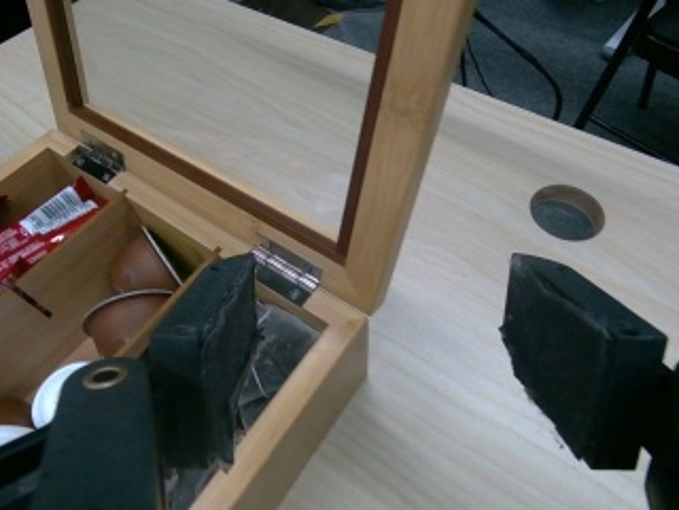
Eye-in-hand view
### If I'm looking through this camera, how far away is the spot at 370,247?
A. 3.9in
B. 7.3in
B

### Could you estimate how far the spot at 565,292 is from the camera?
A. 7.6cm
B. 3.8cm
A

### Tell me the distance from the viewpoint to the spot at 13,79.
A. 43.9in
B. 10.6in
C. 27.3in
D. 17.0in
D

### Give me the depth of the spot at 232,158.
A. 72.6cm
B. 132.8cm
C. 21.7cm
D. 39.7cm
C

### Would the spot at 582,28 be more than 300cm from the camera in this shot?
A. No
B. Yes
A

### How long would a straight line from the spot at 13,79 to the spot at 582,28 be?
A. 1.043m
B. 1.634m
B

